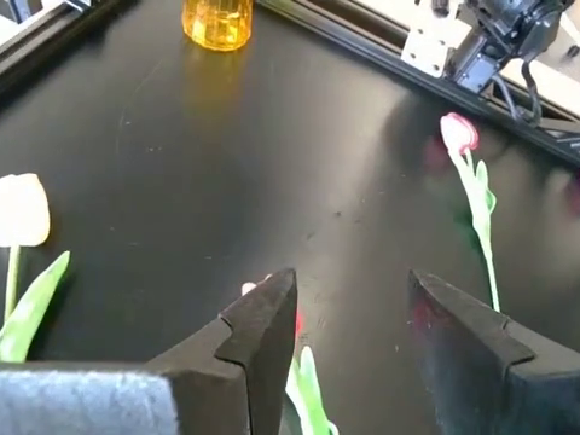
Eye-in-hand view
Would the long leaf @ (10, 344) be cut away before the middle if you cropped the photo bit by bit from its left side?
yes
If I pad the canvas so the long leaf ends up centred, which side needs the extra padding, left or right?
left
